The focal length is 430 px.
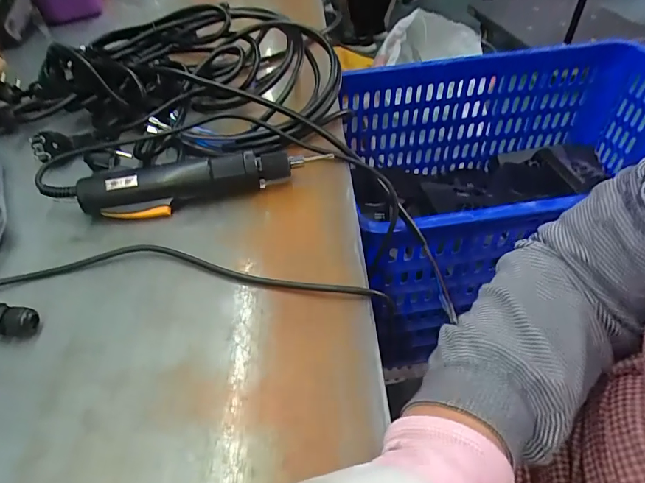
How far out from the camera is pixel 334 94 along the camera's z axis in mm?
501

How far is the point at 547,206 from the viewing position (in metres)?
0.525

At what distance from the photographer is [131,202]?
407 mm

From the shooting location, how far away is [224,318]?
332 mm

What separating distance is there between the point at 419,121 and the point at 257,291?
66.4cm

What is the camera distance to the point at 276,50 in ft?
2.158

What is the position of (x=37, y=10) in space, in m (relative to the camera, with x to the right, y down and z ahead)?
(-0.623, -0.506, 0.898)

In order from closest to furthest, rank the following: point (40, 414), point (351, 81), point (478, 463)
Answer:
point (478, 463) < point (40, 414) < point (351, 81)

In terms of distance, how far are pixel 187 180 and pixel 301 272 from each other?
16.2cm

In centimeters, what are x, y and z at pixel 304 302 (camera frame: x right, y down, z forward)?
(-1.5, 4.8, 34.0)

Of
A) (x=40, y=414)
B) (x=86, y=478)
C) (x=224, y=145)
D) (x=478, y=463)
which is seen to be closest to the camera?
(x=478, y=463)

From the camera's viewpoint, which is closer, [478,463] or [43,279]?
[478,463]

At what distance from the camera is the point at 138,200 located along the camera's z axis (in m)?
0.409

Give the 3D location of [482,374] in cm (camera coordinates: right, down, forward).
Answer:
(8.5, 7.1, 23.6)

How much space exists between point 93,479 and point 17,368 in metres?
0.116

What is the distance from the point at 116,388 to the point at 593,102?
1.033 meters

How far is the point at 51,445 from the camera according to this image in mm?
263

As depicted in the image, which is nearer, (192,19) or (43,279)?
(43,279)

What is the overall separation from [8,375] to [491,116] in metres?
0.911

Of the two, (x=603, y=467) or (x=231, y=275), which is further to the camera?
(x=231, y=275)

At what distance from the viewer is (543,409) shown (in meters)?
0.231

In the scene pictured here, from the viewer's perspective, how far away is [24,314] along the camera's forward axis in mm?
315

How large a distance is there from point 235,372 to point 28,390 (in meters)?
0.149
